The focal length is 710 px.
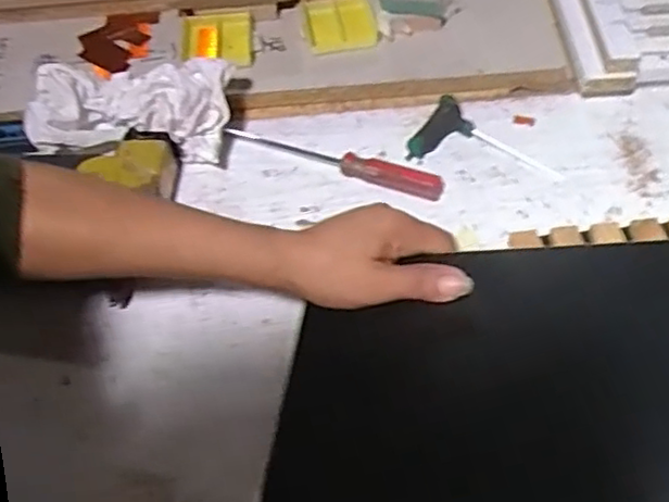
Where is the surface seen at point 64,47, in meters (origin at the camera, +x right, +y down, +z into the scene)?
(-0.258, -0.194, 0.678)

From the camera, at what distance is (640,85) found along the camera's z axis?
2.093 feet

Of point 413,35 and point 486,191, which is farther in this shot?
point 413,35

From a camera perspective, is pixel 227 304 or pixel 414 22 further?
pixel 414 22

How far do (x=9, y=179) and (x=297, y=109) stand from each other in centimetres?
29.5

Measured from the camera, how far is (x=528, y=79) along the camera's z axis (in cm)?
64.3

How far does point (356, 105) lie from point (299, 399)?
27.8 cm

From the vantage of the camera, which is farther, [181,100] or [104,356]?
[181,100]

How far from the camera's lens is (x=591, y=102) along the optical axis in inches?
25.24

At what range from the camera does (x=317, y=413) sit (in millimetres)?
523

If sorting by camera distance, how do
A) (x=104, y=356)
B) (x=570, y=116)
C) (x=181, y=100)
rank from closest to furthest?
(x=104, y=356) < (x=181, y=100) < (x=570, y=116)

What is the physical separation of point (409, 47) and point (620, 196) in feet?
0.768

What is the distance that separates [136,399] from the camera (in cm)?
50.1

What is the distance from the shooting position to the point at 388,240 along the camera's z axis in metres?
0.443

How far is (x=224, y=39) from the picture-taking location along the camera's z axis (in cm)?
68.6

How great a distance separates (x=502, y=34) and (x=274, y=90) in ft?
0.736

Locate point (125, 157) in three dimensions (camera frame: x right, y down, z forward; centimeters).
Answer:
(-16.7, -7.5, 56.6)

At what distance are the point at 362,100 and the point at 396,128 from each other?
0.152ft

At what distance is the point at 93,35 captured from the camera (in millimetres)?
669

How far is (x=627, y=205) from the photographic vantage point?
577mm

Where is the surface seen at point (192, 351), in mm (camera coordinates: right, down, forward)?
(-104, 74, 520)

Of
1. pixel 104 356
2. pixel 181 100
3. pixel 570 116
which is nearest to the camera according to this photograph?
pixel 104 356

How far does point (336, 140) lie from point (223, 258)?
220 mm
